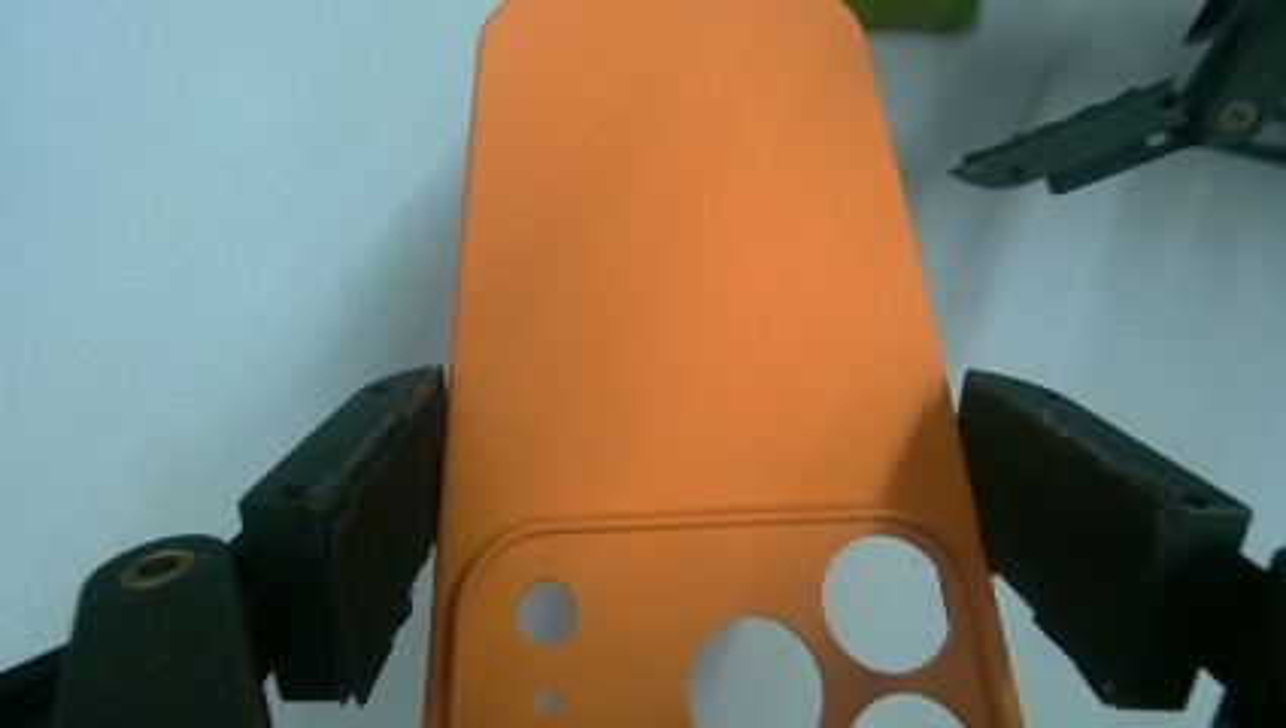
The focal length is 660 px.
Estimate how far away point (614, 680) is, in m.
0.068
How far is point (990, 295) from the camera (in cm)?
18.8
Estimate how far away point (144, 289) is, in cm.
17.1
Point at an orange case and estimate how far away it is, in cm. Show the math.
Position in the image: (702, 420)
Edges: (453, 364), (941, 364)
Apparent size = 941 − 453 = 488 px
Physical size ≈ 6.2 cm
Distance = focal length × physical size / apparent size = 660 × 6.2 / 488 = 8.4 cm
